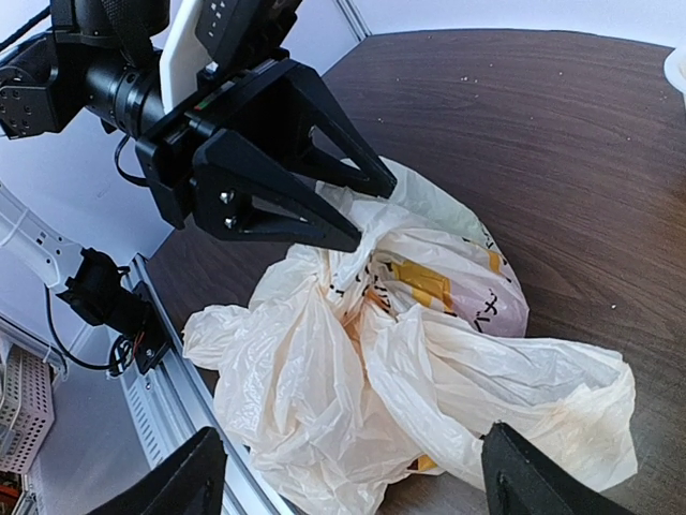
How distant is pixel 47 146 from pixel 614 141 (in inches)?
32.49

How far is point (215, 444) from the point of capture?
88 mm

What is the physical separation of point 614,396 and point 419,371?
7.8 cm

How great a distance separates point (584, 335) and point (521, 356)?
137mm

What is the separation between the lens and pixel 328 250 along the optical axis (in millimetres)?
184

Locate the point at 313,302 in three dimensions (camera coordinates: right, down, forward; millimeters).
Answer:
(-16, 22, 170)

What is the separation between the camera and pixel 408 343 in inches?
5.62

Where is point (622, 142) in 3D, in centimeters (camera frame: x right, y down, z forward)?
(27.8, -11.5, 28.4)

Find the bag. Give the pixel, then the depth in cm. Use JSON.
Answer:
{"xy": [322, 398], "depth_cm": 14.7}

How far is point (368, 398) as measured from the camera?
149 millimetres

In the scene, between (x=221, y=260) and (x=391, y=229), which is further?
(x=221, y=260)

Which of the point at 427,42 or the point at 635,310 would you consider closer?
the point at 635,310

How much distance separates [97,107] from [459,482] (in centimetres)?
33.7

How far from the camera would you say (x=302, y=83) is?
0.543 ft

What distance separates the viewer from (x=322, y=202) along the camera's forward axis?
0.153m

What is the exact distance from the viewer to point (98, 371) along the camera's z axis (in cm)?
49.6

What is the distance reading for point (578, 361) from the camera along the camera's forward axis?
115 millimetres
